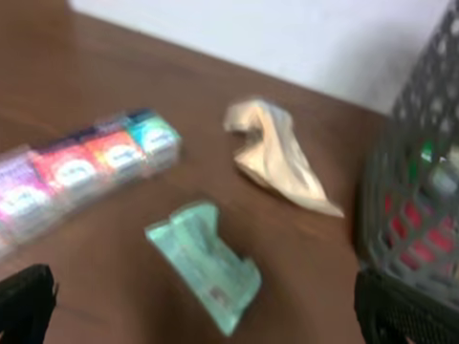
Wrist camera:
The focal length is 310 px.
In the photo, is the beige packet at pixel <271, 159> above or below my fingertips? above
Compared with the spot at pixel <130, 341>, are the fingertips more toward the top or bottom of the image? top
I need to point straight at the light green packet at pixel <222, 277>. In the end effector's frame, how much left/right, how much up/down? 0.018 m right, 0.145 m down
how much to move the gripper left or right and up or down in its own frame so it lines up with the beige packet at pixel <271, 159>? 0.086 m right, 0.087 m down
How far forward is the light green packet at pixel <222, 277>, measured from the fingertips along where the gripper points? 0.148 m
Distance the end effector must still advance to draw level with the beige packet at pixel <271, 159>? 0.293 m
